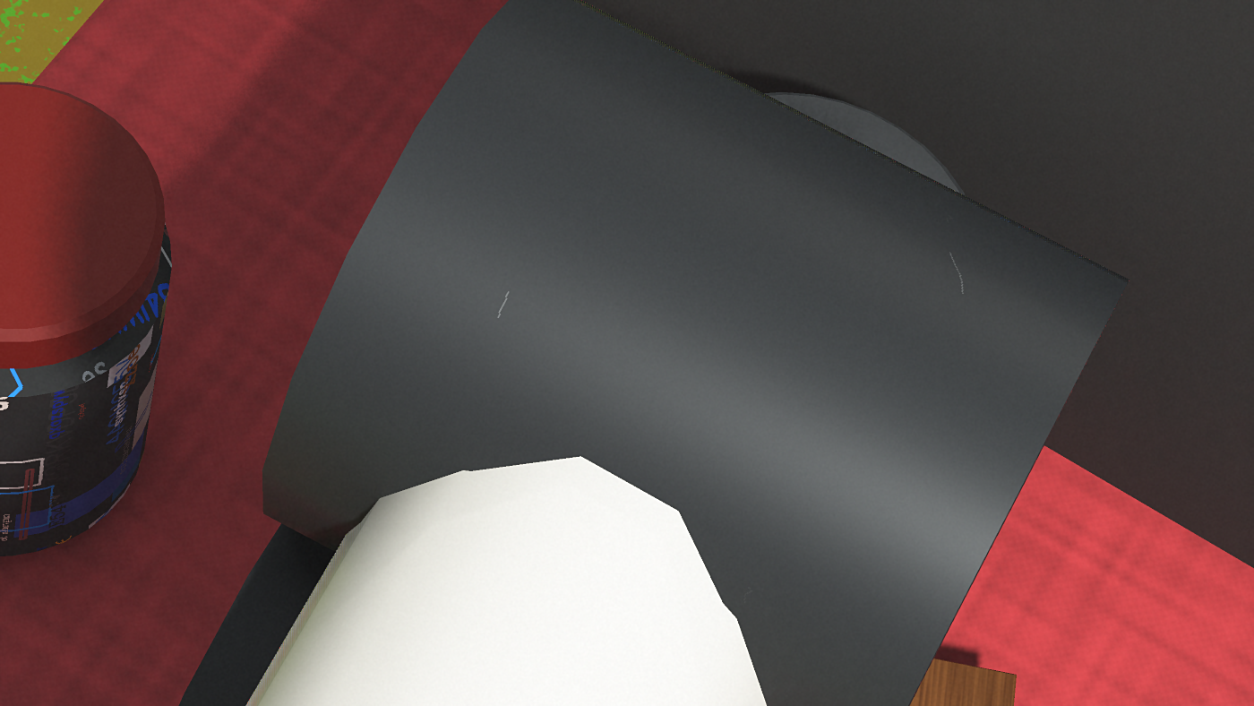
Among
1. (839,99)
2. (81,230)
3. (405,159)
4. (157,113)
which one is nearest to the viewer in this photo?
(405,159)

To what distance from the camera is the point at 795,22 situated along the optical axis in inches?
37.76

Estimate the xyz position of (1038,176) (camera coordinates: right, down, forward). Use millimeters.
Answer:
(93, -40, 954)

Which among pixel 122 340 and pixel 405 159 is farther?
pixel 122 340

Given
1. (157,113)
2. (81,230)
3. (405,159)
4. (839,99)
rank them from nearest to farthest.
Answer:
(405,159) → (81,230) → (839,99) → (157,113)

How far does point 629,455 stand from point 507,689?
40 mm

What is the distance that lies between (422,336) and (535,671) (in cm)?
5.4

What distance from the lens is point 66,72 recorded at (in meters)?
1.036

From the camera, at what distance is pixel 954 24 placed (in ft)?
3.054

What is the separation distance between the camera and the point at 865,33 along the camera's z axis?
0.949 m

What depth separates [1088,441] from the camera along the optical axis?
101.8cm

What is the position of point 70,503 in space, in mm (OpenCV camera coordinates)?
(-124, 34, 948)

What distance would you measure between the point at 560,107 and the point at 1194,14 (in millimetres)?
276

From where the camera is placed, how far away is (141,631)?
0.962 meters

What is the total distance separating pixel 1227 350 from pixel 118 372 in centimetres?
25.2

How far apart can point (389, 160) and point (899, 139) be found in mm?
166

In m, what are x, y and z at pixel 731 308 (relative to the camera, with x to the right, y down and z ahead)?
(0.016, -0.007, 0.634)

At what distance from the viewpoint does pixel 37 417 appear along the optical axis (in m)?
0.907

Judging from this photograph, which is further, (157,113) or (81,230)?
(157,113)

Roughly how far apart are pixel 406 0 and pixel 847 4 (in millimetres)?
160

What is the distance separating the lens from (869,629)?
63.2cm

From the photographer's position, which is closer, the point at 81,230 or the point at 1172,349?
the point at 81,230

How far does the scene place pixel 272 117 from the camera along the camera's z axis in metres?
1.040
